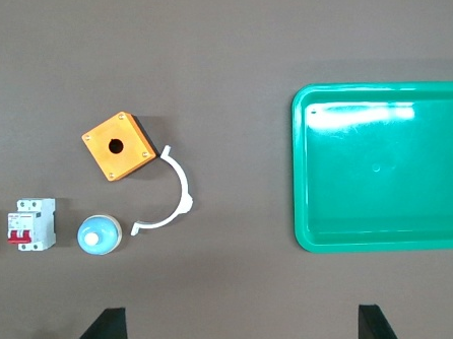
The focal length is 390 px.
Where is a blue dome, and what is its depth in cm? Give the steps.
Pixel: (99, 234)
Edge pixels: (100, 215), (100, 255)
Span in the image = 255 − 215 = 40 px
Real span ≈ 6.1 cm
Distance = focal length × real span / span in the image = 390 × 6.1 / 40 = 59.5 cm
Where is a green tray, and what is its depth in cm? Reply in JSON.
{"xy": [398, 241], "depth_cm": 62.1}
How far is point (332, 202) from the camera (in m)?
0.641
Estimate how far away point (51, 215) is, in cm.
61.7
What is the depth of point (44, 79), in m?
0.621
